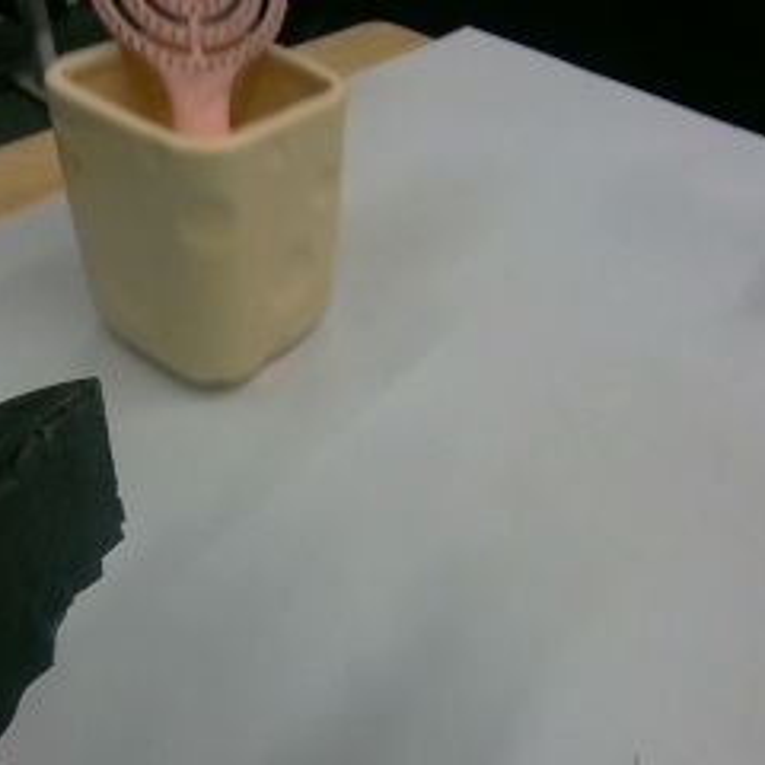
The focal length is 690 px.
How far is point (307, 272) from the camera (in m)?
0.278
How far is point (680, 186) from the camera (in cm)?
45.8
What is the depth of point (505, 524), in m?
0.259
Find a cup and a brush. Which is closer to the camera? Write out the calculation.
Cup: pixel (199, 205), depth ≈ 21.6 cm
Brush: pixel (192, 39), depth ≈ 24.4 cm
Compare the depths: 21.6 < 24.4
Answer: cup
